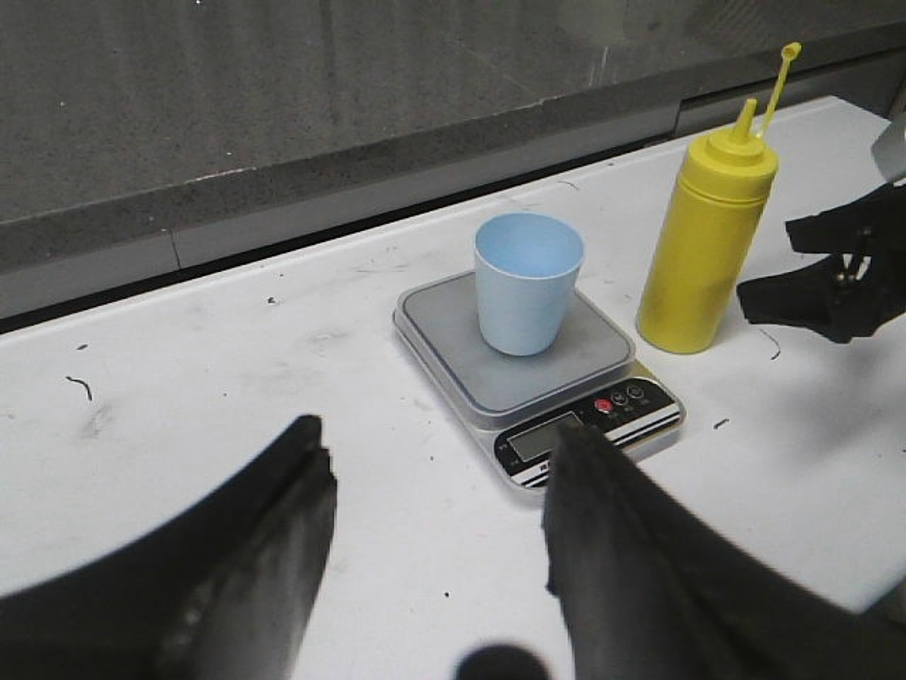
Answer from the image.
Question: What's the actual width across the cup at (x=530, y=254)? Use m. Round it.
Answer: Approximately 0.07 meters.

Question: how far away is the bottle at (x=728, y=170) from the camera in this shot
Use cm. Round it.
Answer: Approximately 46 centimeters.

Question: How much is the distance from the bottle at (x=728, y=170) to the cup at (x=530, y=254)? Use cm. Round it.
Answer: Approximately 14 centimeters.

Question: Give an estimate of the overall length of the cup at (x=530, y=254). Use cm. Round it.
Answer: Approximately 10 centimeters.

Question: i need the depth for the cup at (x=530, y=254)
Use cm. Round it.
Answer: Approximately 51 centimeters.

